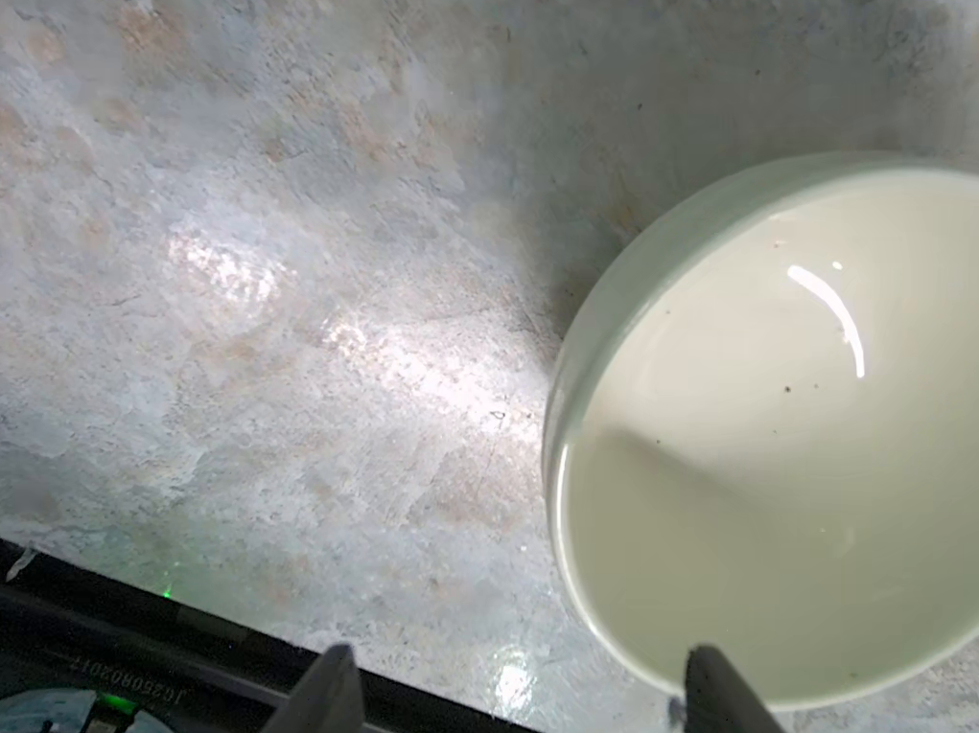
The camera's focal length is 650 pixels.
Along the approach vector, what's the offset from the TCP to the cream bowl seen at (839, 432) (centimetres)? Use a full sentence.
Counting only the direction the gripper points, the cream bowl seen at (839, 432) is ahead of the jaw tips by 8.0 cm.
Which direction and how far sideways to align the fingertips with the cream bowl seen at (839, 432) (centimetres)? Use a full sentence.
Measured left/right from the fingertips, the cream bowl seen at (839, 432) sits 8.9 cm to the right.
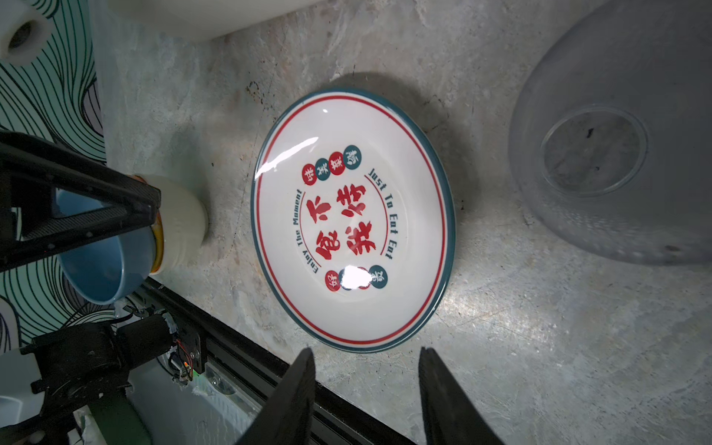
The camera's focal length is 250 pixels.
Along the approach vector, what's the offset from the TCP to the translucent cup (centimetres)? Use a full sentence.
Counting only the direction the gripper points, the translucent cup is ahead of the jaw tips by 6.6 cm.
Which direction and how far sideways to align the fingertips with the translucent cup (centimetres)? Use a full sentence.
Measured left/right from the fingertips, the translucent cup sits 13.1 cm to the right.
